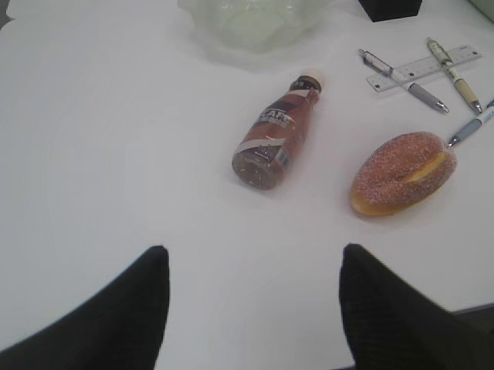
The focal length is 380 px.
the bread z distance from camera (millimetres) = 351
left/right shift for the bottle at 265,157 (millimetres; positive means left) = -13
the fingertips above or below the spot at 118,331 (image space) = above
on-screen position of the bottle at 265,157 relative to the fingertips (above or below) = above
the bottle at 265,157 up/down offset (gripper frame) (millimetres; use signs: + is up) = -45
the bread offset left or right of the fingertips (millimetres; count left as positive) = -149
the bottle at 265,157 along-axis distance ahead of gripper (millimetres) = 247
